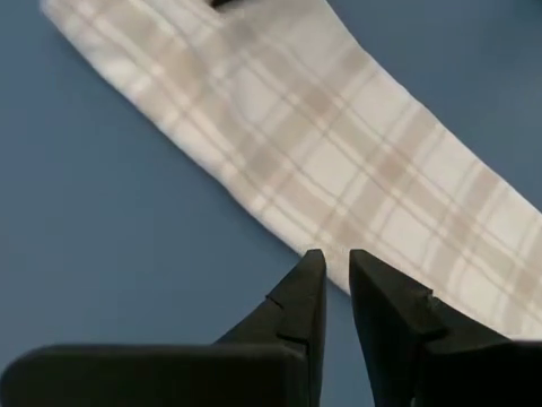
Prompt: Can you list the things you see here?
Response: Plaid cloth, blue-grey surface, black gripper fingers, small dark object at the top edge

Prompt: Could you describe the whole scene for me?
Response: A cream and beige checked cloth lies diagonally across a plain blue-grey surface. Two black gripper fingers reach in from the bottom, and a bit of something dark shows at the top edge.

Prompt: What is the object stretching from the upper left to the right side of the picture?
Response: It's a cream and beige plaid cloth.

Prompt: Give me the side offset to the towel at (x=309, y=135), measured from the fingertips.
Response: Left: 0.4 cm

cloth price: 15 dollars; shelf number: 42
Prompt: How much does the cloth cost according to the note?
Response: The cloth costs 15 dollars.

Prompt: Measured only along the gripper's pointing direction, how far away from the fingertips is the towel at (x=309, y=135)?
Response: About 19.7 cm

